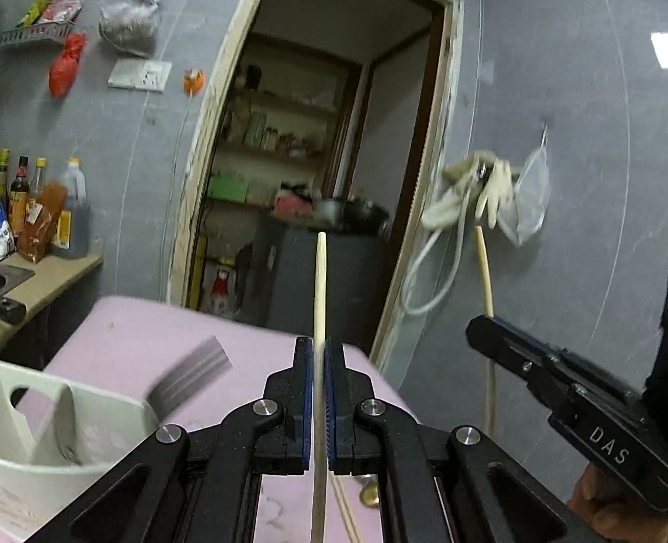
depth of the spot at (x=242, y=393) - 34.6 cm
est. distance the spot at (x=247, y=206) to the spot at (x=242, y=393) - 180.6 cm
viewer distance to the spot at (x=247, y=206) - 198.9 cm
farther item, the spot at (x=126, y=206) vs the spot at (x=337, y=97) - The spot at (x=337, y=97)
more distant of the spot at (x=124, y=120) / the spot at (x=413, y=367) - The spot at (x=413, y=367)
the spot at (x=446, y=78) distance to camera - 88.9 cm
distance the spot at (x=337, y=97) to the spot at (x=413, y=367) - 187.6 cm
